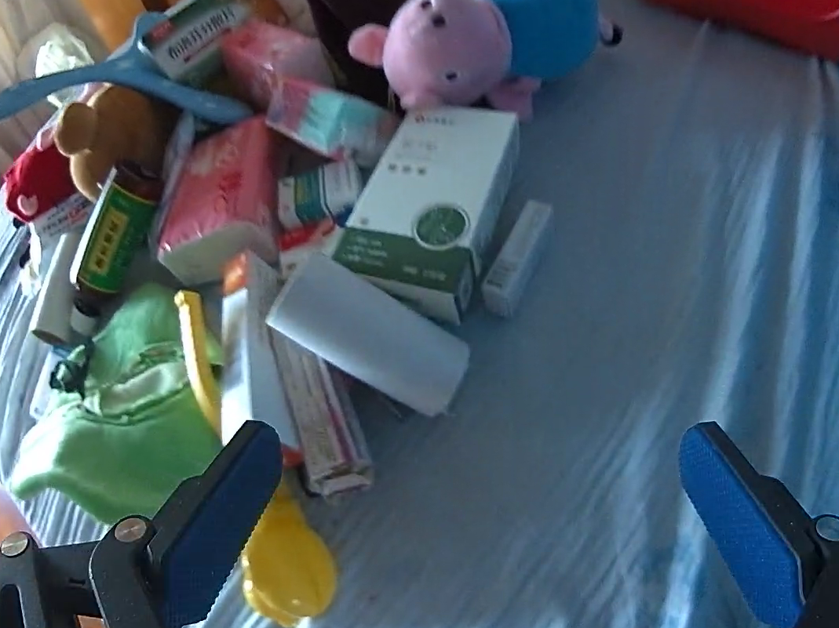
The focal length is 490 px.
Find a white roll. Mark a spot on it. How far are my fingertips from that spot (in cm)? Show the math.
Where the fingertips would meet: at (486, 417), depth ≈ 12.9 cm
White roll: at (326, 310), depth ≈ 21.6 cm
Ahead = object depth − fingertip depth = 21.6 − 12.9 = 8.7 cm
Right of the fingertips ≈ -7.3 cm
Down from the fingertips ≈ -2.4 cm
Straight-line distance = √(ahead² + right² + down²) = √(8.7² + (-7.3)² + (-2.4)²) = 11.6 cm
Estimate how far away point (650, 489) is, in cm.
22.9
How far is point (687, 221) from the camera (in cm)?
30.9
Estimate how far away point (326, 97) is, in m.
0.302
